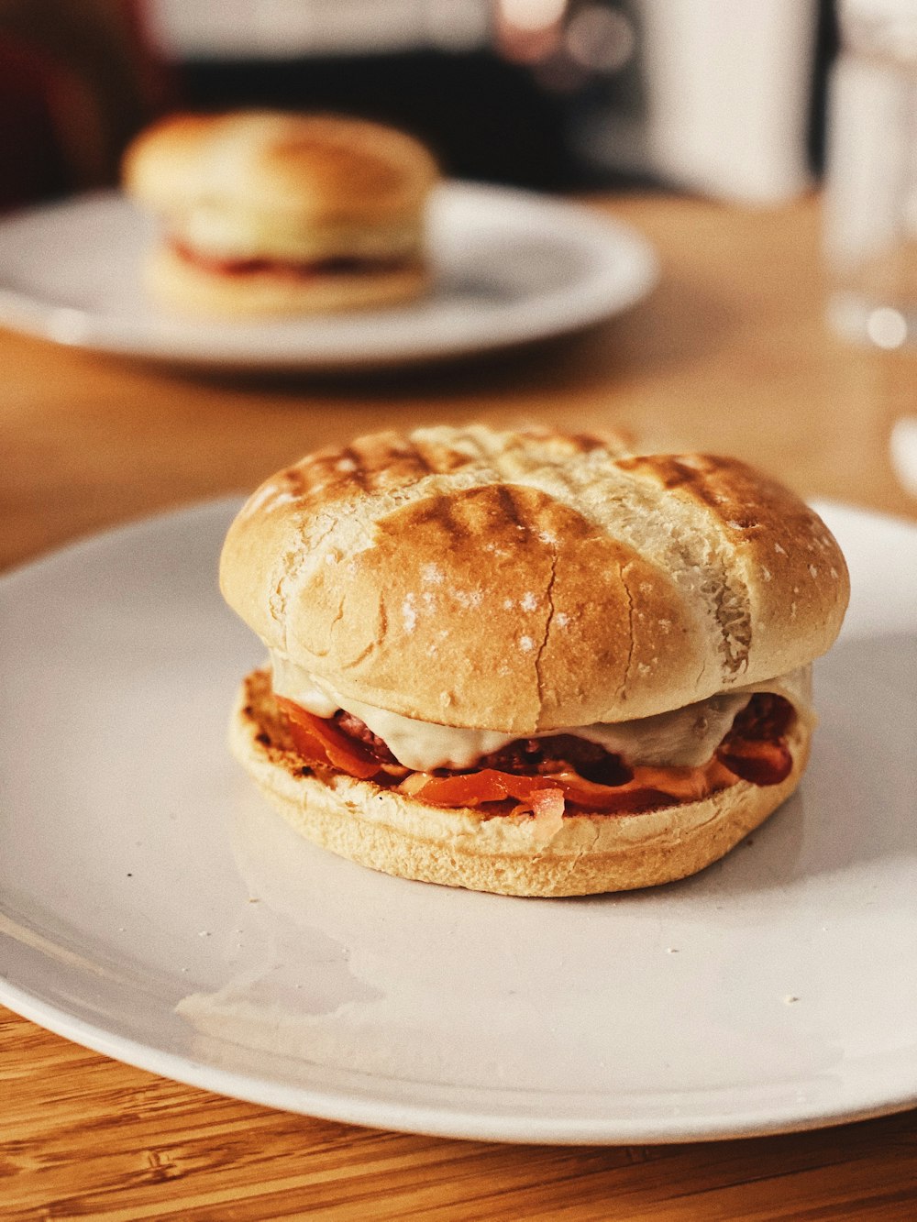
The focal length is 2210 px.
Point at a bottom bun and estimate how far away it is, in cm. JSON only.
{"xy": [494, 837], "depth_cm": 37.9}
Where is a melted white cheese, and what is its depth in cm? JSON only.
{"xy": [619, 740], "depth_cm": 38.5}
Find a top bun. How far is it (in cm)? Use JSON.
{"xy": [534, 578], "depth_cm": 37.5}
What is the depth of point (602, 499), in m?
0.393
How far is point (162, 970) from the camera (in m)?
0.359
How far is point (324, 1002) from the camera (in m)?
0.352
